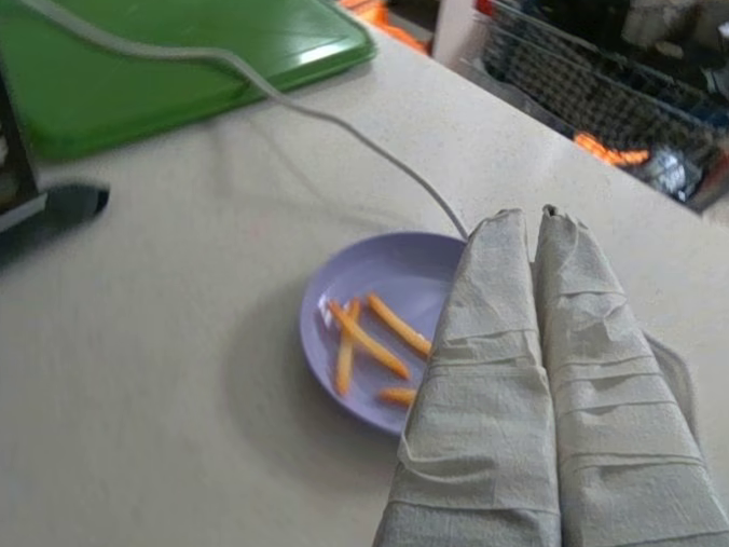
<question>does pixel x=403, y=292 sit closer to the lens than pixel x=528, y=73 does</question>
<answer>yes</answer>
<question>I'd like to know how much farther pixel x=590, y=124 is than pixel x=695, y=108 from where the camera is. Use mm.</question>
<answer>173 mm</answer>
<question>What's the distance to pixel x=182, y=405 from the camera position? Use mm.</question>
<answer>493 mm</answer>
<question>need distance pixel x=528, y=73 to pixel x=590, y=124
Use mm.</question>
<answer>149 mm</answer>
